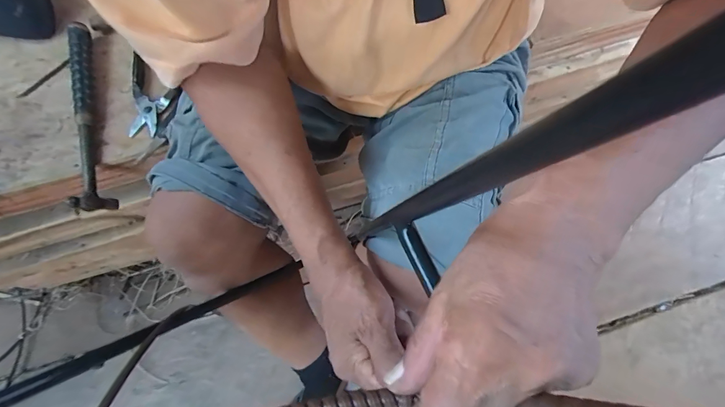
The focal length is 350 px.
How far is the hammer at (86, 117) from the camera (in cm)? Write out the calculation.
Edge pixels: (85, 25), (88, 211)
Actual size across the line of sight ~ 26.7 cm
Size in the image = sqrt((88 - 85)**2 + (211 - 25)**2) = 186 px
Distance from the camera = focal length * actual size / size in the image = 350 * 26.7 / 186 = 50.2 cm
